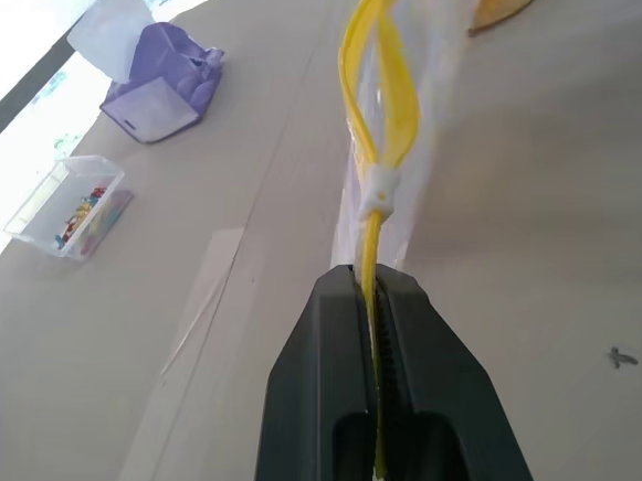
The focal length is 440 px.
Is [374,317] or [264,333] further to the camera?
[264,333]

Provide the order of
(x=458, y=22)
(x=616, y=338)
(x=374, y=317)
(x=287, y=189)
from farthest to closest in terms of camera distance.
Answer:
1. (x=287, y=189)
2. (x=616, y=338)
3. (x=458, y=22)
4. (x=374, y=317)

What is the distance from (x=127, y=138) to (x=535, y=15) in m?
0.447

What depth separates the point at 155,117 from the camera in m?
0.457

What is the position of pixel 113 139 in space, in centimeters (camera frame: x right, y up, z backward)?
(-26.5, 12.9, -54.8)

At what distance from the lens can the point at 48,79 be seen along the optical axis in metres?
0.735

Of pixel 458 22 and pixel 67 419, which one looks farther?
pixel 67 419

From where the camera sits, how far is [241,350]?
0.245 m

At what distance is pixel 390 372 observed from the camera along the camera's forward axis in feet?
0.219

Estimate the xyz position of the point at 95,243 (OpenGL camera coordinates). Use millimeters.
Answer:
(-214, -3, -407)

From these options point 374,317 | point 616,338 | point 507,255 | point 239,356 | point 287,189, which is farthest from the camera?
point 287,189

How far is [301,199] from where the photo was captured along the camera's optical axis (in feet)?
0.972

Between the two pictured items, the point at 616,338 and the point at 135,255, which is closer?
the point at 616,338

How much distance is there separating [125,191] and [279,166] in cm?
18.8

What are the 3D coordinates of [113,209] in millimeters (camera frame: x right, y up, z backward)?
(-202, 30, -418)

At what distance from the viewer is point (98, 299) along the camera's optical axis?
352 mm

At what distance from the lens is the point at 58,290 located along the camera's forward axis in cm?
39.4

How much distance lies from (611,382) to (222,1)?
720mm

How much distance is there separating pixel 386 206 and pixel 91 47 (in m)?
0.431

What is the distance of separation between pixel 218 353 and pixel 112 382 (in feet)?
0.293

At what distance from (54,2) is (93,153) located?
0.398 meters

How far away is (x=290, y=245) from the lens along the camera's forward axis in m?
0.275

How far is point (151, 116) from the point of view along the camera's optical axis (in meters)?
0.456
